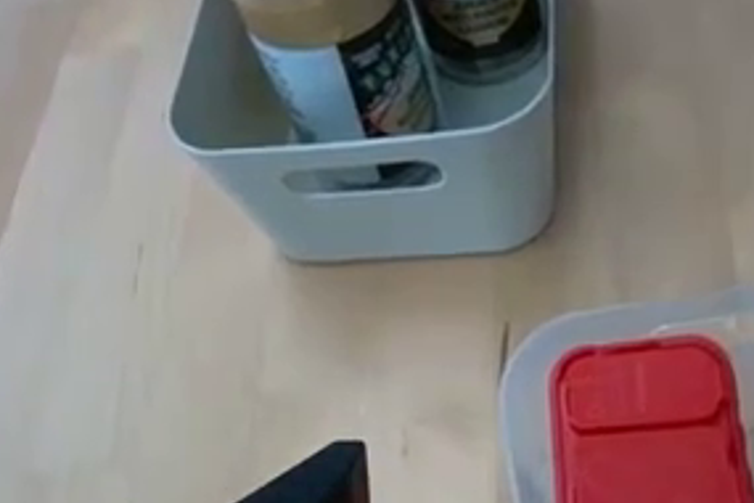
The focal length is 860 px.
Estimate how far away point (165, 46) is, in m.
0.449
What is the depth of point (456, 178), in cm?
30.0
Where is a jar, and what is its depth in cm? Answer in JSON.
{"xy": [654, 499], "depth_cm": 20.7}
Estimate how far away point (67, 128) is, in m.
0.432
